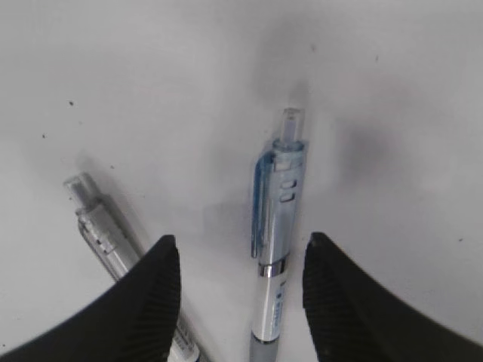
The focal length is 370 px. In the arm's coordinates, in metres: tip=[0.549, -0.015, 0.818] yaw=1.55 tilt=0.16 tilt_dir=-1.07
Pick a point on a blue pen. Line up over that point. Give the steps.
Blue pen: at (272, 249)
Going straight down, the gripper lands at: (246, 208)
Error right in the image ≈ 0.011 m
Error up in the image ≈ -0.011 m
Image right, in the arm's axes = (cos(yaw), sin(yaw)) = (cos(1.55), sin(1.55)) = (0.021, 1.000)
Image up, in the arm's axes = (-sin(yaw), cos(yaw)) = (-1.000, 0.021)
Move = error right × image right + error up × image up = 0.011 × (0.021, 1.000) + (-0.011) × (-1.000, 0.021) = (0.011, 0.011) m
Goal = tip + move = (0.549, -0.015) + (0.011, 0.011) = (0.560, -0.004) m
Length of the move = √(0.011² + 0.011²) = 0.016 m
Lined up to begin with (within 0.02 m)? 0.016 < 0.02, so yes
